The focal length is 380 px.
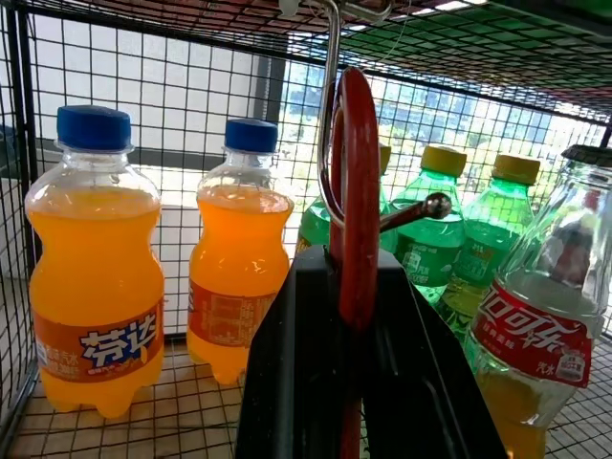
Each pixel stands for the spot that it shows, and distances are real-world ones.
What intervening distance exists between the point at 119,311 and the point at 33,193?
2.87 inches

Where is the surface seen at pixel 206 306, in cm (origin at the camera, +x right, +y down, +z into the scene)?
(-6.8, 5.1, 24.9)

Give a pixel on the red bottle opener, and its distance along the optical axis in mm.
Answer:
(357, 202), 59 mm

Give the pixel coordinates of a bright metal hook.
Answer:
[329,115]

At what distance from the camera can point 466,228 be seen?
0.282 m

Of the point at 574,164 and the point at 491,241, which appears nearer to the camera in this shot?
the point at 574,164

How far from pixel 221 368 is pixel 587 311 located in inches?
8.72

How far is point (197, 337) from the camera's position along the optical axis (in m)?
0.261

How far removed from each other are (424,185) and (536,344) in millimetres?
141

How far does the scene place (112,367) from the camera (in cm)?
21.2

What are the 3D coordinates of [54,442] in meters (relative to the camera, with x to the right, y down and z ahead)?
(-0.147, 0.123, 0.215)

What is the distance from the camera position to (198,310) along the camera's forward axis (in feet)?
0.833

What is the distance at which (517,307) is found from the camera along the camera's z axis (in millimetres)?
183

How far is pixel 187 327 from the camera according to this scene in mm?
272

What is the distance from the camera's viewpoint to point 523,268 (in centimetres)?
18.9

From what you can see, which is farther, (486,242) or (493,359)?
(486,242)

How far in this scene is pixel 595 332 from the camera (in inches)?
6.71
